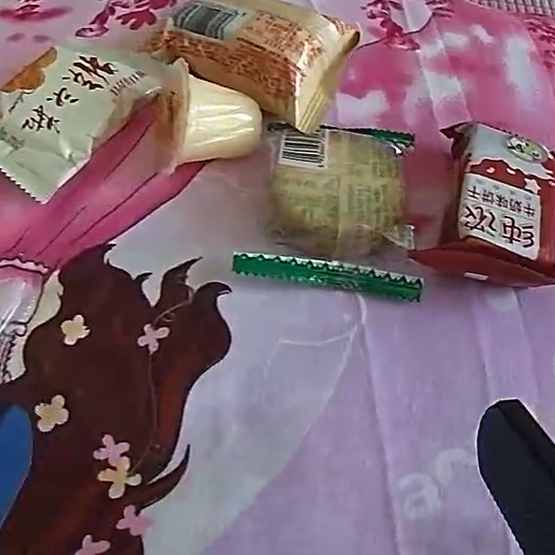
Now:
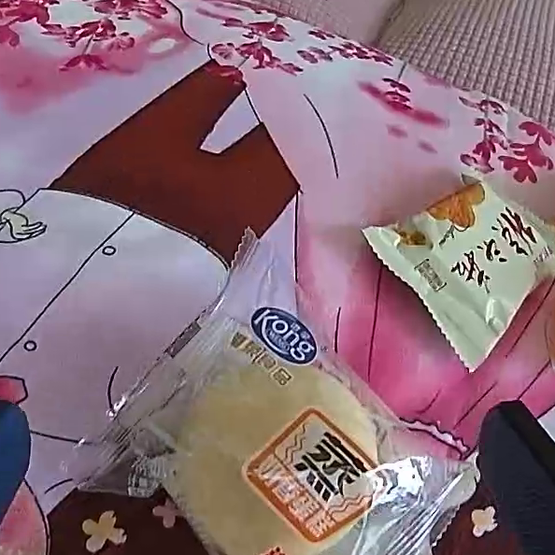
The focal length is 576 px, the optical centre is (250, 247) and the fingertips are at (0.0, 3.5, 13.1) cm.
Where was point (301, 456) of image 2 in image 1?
out of view
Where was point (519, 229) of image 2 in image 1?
[93, 69]
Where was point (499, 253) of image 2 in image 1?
[70, 96]
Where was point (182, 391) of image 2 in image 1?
out of view
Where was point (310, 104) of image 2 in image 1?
out of view
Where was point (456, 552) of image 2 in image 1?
[47, 363]
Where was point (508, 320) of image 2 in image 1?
[90, 150]
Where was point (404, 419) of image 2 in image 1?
out of view
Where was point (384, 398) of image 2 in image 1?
out of view
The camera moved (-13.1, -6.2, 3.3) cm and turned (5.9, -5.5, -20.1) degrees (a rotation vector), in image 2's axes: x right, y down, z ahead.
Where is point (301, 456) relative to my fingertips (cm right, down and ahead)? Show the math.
Match in image 1: out of view, so can't triangulate
Depth ≈ 12.7 cm
Right of the camera ≈ 1.2 cm
Down from the camera ≈ 4.8 cm
Offset = (right, down, depth) − fingertips = (1.2, 4.8, 12.7) − (0.0, 3.5, 13.1) = (1.2, 1.3, -0.4) cm
Is that point where the fingertips would close? maybe
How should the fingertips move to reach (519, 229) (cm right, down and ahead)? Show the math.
Match in image 1: (93, 69)
Lens distortion: too large to triangulate
Depth ≈ 22.3 cm
Right of the camera ≈ 11.3 cm
Down from the camera ≈ -0.8 cm
Offset = (right, down, depth) − fingertips = (11.3, -0.8, 22.3) − (0.0, 3.5, 13.1) = (11.3, -4.3, 9.2) cm
Is that point where the fingertips would close? no
